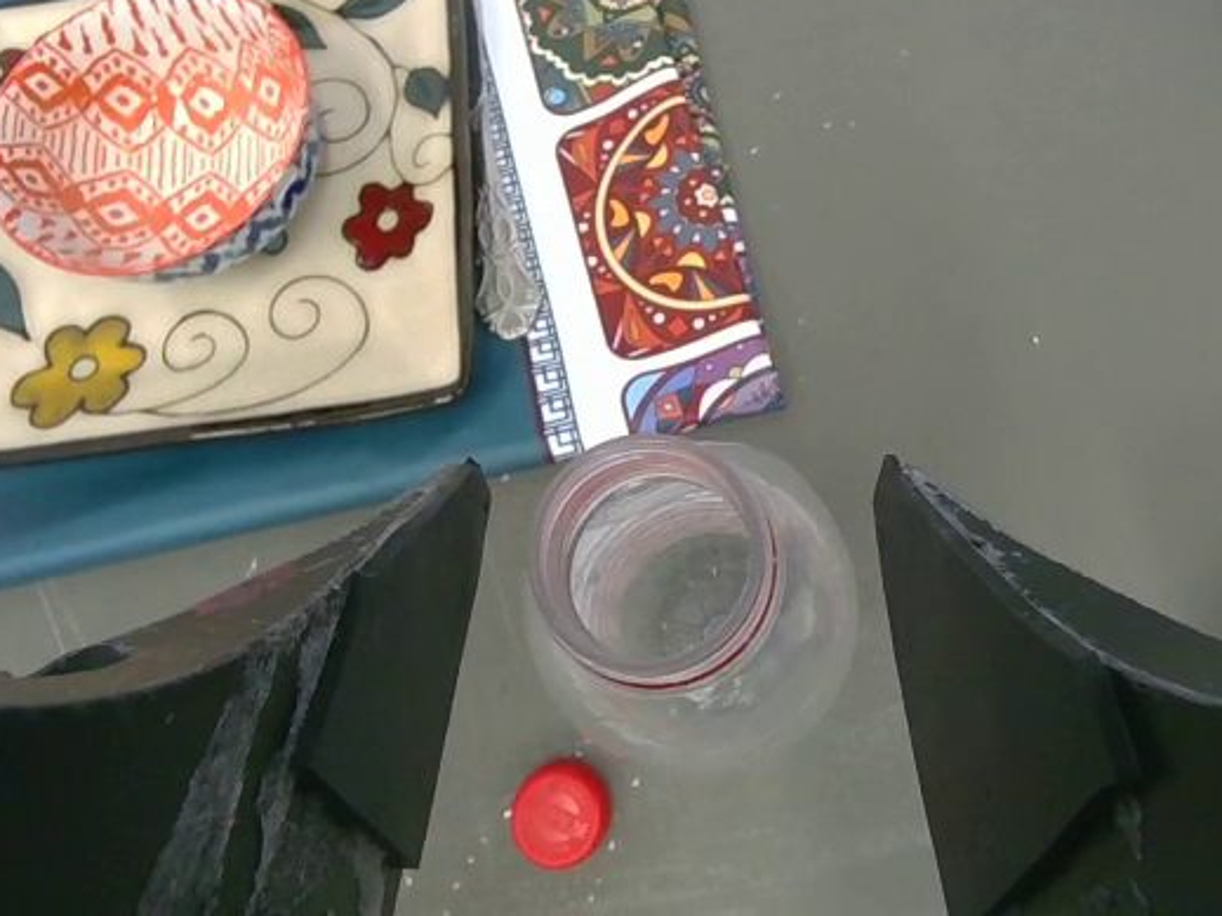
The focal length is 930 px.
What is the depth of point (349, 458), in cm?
34.0
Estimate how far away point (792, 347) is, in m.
0.35
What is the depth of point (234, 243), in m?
0.32
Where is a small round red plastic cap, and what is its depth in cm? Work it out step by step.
Position in the image: (561, 813)
Endpoints: (523, 853), (599, 776)
Span in pixels = sqrt((599 - 523)^2 + (853 - 776)^2) = 108 px
True span ≈ 3.3 cm
Depth = focal length * true span / span in pixels = 930 * 3.3 / 108 = 28.4 cm
